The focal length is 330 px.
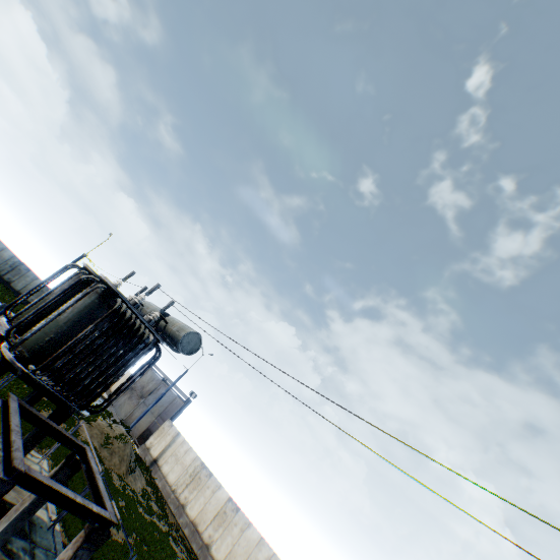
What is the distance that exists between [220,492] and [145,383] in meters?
17.6

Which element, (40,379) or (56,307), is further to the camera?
(56,307)

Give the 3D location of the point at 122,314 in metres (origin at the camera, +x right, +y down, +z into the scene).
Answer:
(-4.42, 0.97, 8.87)

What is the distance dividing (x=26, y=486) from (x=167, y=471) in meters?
25.7

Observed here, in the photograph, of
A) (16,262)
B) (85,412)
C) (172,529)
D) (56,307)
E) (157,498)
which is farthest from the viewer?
(16,262)

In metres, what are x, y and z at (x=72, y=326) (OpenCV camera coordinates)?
(-5.36, 1.21, 8.13)

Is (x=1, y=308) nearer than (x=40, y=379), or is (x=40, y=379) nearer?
(x=40, y=379)

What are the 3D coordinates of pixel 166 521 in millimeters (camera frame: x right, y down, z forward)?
(-7545, 15889, 21108)

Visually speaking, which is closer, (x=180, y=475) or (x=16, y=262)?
(x=180, y=475)

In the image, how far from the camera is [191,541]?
2158cm

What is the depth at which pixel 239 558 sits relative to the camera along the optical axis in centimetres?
1981

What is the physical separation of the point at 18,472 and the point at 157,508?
2204 cm

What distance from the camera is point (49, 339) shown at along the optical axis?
7861 mm

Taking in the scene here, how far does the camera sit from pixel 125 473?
848 inches

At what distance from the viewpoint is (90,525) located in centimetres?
576

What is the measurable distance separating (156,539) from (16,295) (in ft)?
120

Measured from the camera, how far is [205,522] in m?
22.2

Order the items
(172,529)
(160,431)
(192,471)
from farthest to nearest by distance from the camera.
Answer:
(160,431)
(192,471)
(172,529)

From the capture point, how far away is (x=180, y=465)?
2640 centimetres

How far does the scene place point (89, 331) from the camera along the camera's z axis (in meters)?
8.39

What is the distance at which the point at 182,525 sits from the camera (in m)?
22.6

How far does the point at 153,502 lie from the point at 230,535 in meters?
5.85

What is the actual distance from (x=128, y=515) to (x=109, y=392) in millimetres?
24188
